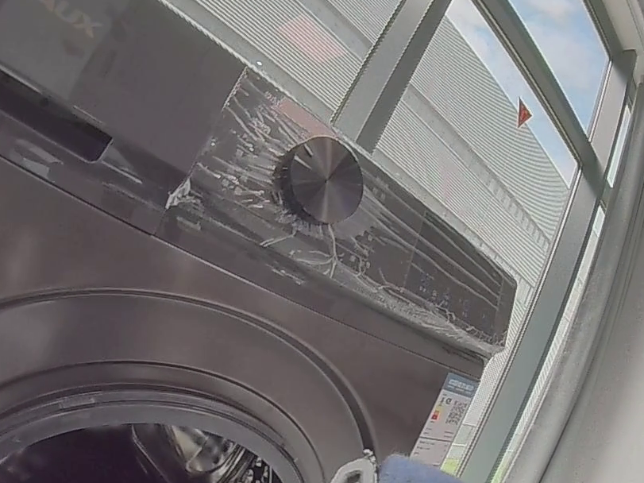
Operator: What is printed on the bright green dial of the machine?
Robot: The dial isn't green; it's dark grey.
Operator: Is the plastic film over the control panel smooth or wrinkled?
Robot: Wrinkled
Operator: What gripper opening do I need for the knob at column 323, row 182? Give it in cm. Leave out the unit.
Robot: 6.3
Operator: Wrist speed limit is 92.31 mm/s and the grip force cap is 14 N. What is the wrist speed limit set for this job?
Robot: 92.31 mm/s
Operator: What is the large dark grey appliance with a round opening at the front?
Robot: It is a front-loading washing machine.
